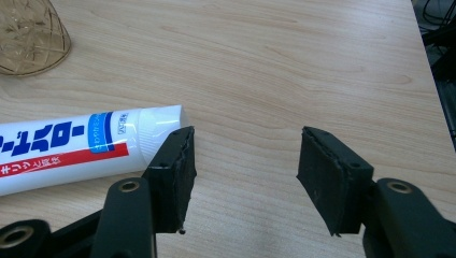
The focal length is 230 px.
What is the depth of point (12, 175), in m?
0.136
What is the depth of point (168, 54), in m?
0.231
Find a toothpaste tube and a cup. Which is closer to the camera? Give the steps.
Toothpaste tube: pixel (62, 151), depth ≈ 13.5 cm
Cup: pixel (36, 43), depth ≈ 20.4 cm
Depths: 13.5 < 20.4
Answer: toothpaste tube
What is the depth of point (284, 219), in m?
0.146
